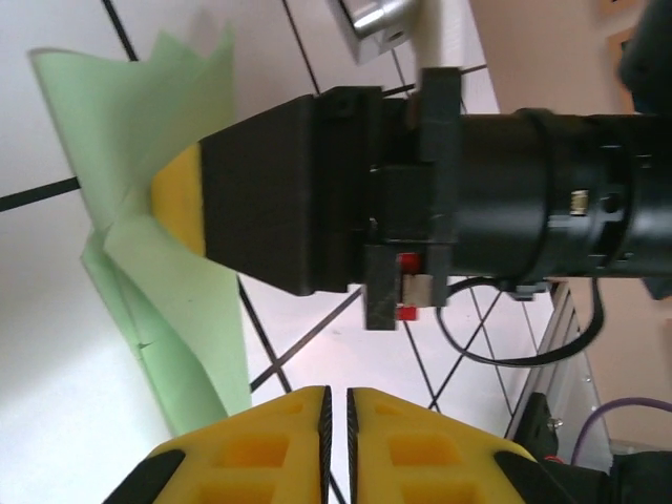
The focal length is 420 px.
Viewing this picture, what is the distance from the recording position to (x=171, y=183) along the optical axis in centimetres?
13.7

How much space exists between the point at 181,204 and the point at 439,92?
0.280 ft

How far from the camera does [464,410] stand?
0.311m

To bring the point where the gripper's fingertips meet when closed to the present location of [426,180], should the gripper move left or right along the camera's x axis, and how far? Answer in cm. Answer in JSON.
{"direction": "right", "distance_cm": 2.1}

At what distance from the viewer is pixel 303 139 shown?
11.8cm

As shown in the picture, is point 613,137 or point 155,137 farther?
point 155,137

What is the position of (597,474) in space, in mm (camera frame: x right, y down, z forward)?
(208, 173, 324)

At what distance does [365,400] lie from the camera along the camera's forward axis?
8.0 cm

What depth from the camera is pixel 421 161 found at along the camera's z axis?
100 millimetres

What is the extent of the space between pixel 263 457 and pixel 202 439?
0.011 meters

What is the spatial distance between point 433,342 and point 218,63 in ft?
0.713

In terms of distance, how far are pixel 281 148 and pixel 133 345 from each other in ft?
0.282

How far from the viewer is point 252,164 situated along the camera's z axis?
0.122m

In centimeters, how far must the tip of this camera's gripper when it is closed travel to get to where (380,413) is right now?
1.9

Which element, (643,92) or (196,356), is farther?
(196,356)

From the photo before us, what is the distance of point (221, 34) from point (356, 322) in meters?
0.159

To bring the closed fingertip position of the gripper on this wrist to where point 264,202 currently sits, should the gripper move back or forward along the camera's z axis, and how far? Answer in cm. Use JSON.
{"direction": "forward", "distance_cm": 3.0}

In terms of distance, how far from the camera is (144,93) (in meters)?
0.157

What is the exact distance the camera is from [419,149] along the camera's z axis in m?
0.099

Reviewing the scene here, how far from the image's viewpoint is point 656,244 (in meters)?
0.120

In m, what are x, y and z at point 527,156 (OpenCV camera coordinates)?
(0.057, -0.029, 0.121)

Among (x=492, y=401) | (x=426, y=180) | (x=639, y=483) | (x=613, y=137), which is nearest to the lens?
(x=426, y=180)

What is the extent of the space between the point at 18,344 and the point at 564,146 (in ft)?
0.555

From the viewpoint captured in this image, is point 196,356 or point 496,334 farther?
point 496,334

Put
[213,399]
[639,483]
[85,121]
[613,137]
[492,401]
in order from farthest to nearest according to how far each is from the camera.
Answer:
[492,401] → [639,483] → [213,399] → [85,121] → [613,137]

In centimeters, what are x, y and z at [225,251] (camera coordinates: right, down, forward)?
(-3.4, -0.1, 13.0)

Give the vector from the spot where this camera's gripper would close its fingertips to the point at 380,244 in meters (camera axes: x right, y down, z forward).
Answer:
(0.010, -0.037, 0.013)
